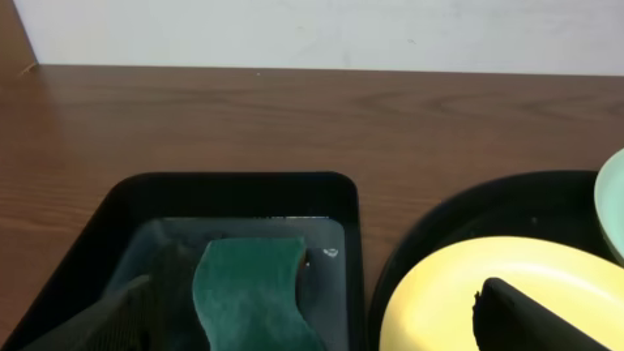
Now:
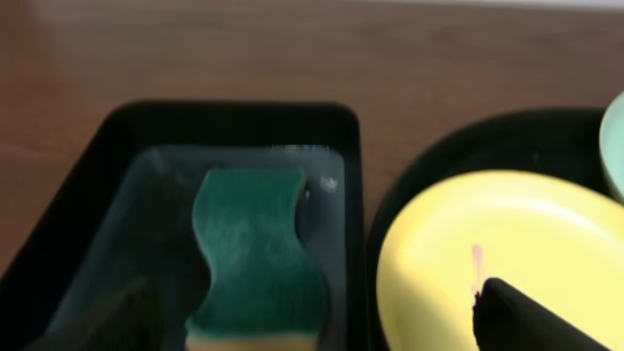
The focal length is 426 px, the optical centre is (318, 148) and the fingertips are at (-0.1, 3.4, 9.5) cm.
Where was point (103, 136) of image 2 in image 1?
[107, 209]
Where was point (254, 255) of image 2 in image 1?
[255, 328]
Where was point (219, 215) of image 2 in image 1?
[220, 287]
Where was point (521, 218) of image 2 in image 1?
[524, 284]
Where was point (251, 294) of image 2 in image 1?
out of view
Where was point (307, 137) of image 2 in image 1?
[305, 206]
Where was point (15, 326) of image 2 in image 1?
out of view
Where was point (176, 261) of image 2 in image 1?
[177, 333]
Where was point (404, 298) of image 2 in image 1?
out of view
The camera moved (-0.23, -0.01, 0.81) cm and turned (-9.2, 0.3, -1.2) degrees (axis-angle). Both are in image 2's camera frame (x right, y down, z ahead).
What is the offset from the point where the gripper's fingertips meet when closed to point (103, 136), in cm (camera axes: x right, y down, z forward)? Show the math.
Same point in image 1: (107, 209)
Lens distortion: small
With the camera's turn undone = (107, 209) rotated by (9.2, -0.3, 1.2) degrees = (106, 136)
Parallax in x = 106 - 103 = 3 px, too small to triangulate
Depth by eye ~ 30.5 cm
Right of the camera = (x - centre x) * depth / focal length = (103 - 318) * 30.5 / 426 = -15.4 cm
Down from the camera = (y - centre y) * depth / focal length = (136 - 148) * 30.5 / 426 = -0.9 cm
From the fingertips = (right, down, depth) - fingertips = (-15.4, -0.9, 30.5) - (-0.1, 3.4, 9.5) = (-15.3, -4.3, 21.0) cm
Would closing now pinch that exact spot? no
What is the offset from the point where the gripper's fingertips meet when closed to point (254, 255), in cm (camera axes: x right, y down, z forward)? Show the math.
Same point in image 1: (255, 328)
Lens distortion: small
With the camera's turn undone = (255, 328) rotated by (9.2, -0.3, 1.2) degrees = (253, 251)
Parallax in y = 251 - 255 = -4 px, too small to triangulate
Depth by eye ~ 23.5 cm
Right of the camera = (x - centre x) * depth / focal length = (254 - 318) * 23.5 / 426 = -3.5 cm
Down from the camera = (y - centre y) * depth / focal length = (255 - 148) * 23.5 / 426 = 5.9 cm
From the fingertips = (right, down, depth) - fingertips = (-3.5, 5.9, 23.5) - (-0.1, 3.4, 9.5) = (-3.4, 2.5, 14.0) cm
Would closing now pinch that exact spot? no
